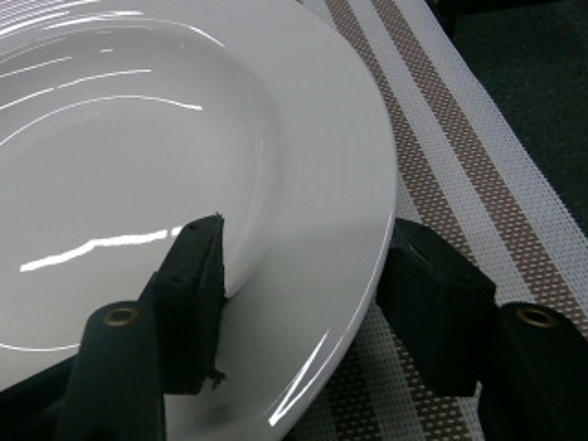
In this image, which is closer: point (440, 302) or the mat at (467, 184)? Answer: Point (440, 302) is in front.
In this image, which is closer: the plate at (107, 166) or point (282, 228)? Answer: Point (282, 228) is in front.
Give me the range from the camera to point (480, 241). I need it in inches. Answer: Somewhere near 5.4 in.
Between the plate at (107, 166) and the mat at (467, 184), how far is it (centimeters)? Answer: Roughly 13.9 cm.
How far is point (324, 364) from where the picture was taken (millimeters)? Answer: It's about 74 mm away.
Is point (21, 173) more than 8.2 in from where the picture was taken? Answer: no
